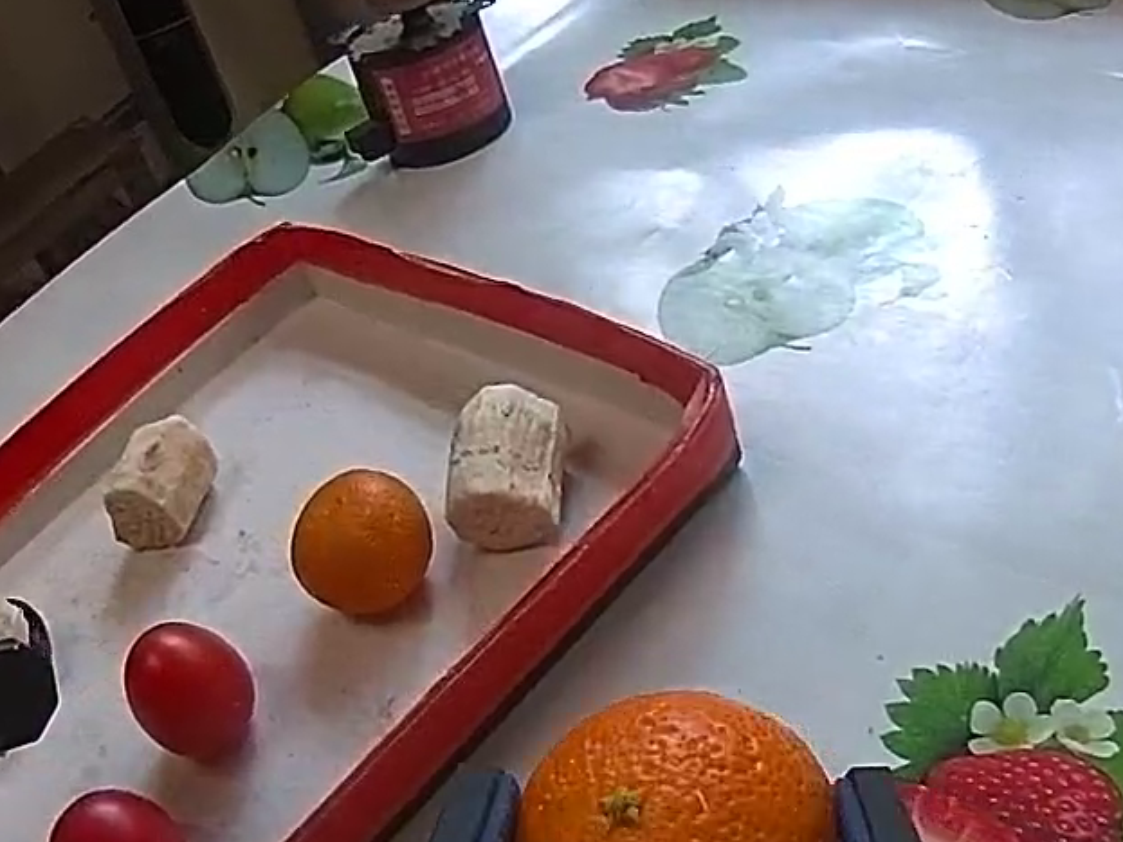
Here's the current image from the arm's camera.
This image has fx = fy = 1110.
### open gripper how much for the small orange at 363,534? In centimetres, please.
3.4cm

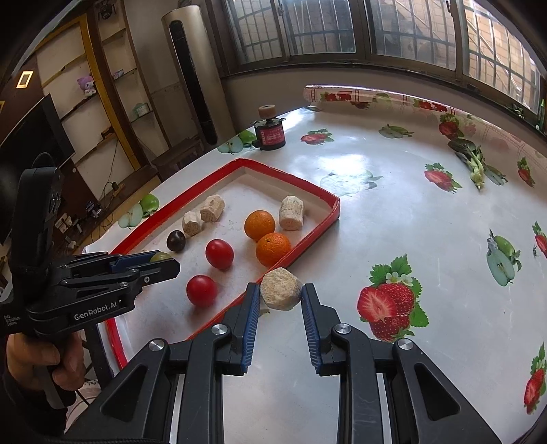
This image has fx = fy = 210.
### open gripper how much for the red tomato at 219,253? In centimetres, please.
3.2cm

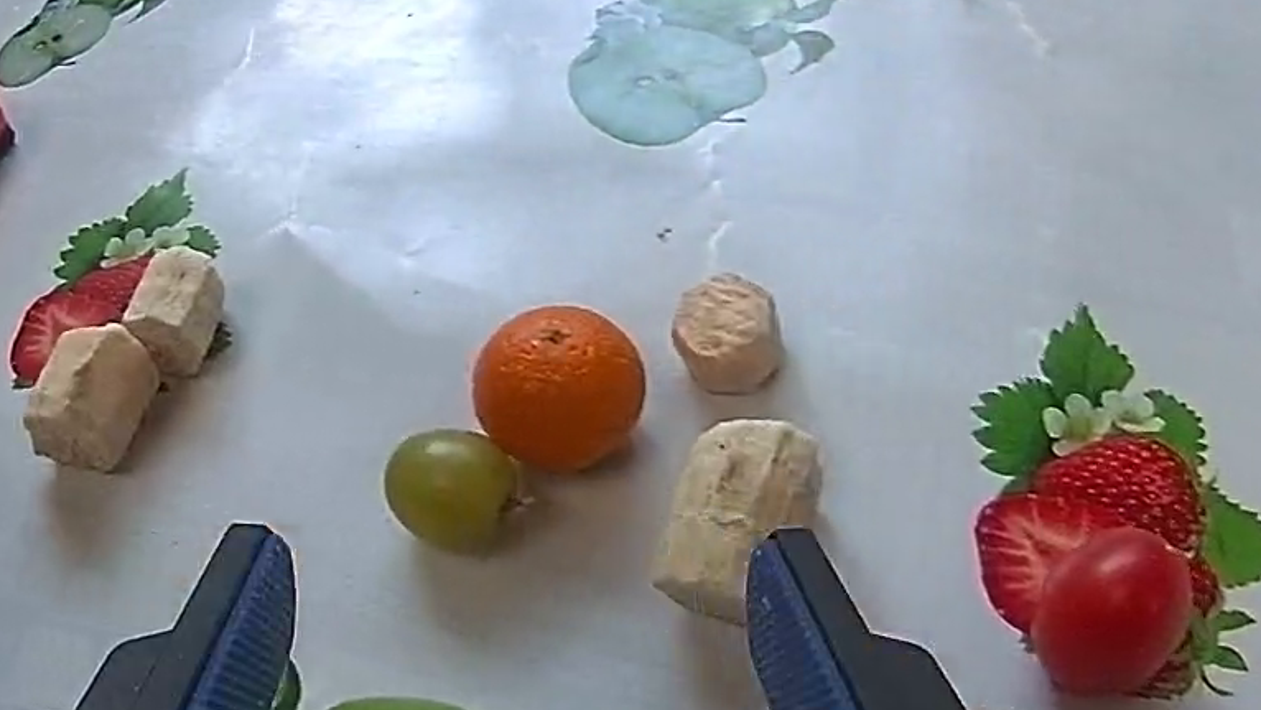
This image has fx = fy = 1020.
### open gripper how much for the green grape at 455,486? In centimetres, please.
2.6cm

